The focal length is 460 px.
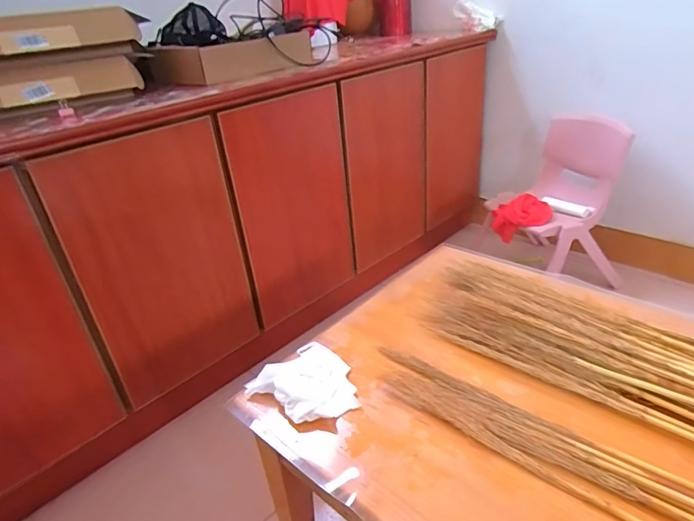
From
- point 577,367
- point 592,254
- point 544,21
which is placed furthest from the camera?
point 544,21

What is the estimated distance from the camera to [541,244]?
5.362ft

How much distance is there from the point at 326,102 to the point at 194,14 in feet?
1.24

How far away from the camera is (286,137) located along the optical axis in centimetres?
112.4

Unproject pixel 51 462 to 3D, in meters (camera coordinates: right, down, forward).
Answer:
(-0.653, 0.445, 1.024)

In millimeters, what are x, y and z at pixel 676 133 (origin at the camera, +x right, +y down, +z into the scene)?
(1024, -393, 1440)

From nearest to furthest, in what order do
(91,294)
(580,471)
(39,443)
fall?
(580,471) → (91,294) → (39,443)

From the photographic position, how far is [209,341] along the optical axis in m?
1.15

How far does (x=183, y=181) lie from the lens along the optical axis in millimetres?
956

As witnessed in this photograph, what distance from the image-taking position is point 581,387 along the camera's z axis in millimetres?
629

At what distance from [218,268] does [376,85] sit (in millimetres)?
633

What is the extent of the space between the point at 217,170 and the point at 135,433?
2.254 ft

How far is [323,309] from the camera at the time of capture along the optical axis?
4.520 ft

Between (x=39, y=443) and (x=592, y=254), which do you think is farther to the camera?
(x=592, y=254)

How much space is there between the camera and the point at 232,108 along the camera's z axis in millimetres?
976

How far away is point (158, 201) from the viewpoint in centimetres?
93.5

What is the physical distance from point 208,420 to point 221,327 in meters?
0.26

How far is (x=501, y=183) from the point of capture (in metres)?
1.74

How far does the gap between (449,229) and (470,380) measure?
1.22 metres

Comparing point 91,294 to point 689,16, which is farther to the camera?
point 689,16

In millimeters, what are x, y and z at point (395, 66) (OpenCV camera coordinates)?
(130, -522, 1250)

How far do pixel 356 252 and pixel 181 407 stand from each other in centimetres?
65.9

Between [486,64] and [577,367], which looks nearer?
[577,367]
